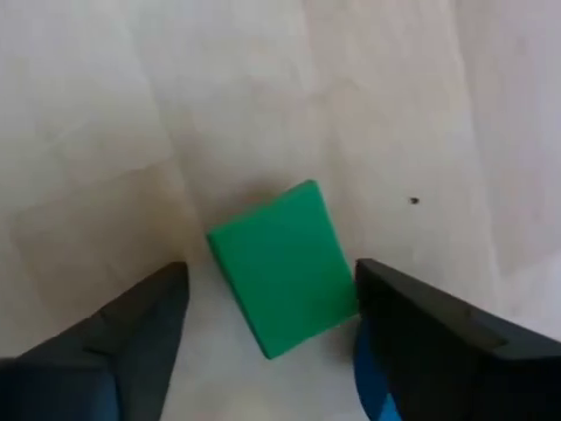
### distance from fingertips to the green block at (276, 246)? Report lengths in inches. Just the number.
0.9

